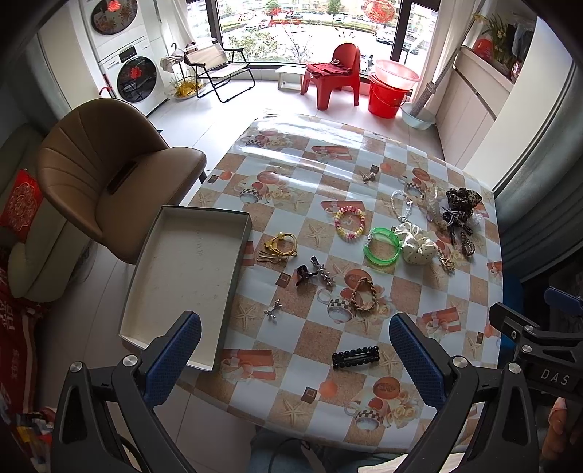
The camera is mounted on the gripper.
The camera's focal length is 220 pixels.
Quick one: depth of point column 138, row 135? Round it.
About 26 in.
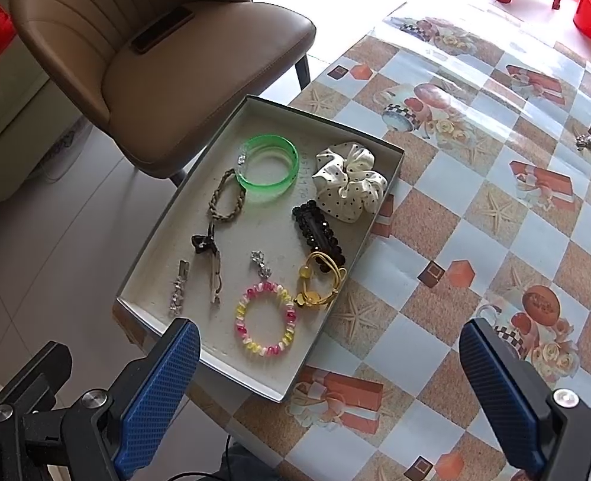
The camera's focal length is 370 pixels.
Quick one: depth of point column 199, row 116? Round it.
About 25 in.
